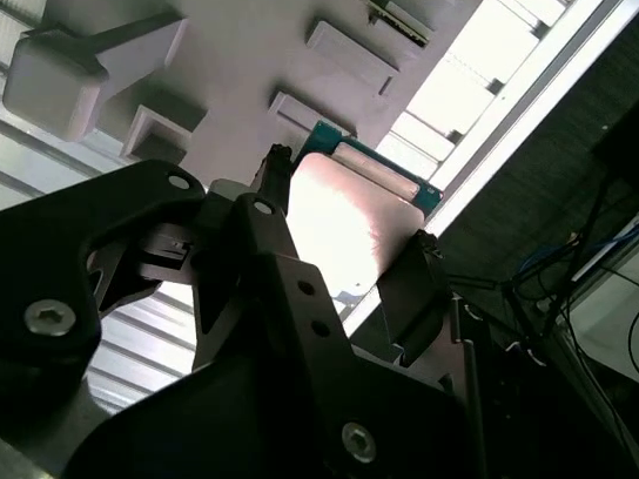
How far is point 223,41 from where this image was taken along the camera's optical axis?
11.11 inches

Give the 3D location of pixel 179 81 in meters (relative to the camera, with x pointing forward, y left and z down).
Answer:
(0.295, 0.089, -0.101)

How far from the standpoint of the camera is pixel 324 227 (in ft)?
0.47

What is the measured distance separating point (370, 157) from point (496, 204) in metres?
1.23

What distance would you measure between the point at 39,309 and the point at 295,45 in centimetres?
25.6

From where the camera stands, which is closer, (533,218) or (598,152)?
(598,152)

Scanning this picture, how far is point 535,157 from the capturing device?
1.20m

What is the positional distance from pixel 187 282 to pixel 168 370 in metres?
0.37

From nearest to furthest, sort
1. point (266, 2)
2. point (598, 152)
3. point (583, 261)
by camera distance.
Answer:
point (266, 2)
point (583, 261)
point (598, 152)

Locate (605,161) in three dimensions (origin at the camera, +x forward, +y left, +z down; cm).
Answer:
(114.9, -70.3, -19.2)

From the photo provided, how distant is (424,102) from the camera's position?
1.005ft

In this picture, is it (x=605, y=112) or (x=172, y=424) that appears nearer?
(x=172, y=424)

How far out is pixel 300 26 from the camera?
0.910 feet

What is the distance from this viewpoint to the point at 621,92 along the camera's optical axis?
110.4 centimetres

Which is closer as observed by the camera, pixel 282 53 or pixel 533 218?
pixel 282 53

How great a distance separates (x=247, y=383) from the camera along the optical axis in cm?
7.2

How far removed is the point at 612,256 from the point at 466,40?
111.3cm

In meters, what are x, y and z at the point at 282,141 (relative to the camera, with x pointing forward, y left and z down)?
(0.315, 0.025, -0.066)

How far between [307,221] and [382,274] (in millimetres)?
32

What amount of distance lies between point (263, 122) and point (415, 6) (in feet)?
0.38

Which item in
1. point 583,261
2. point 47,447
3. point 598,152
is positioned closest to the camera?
point 47,447

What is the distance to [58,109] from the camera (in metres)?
0.16

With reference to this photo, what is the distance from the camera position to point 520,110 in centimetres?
30.8
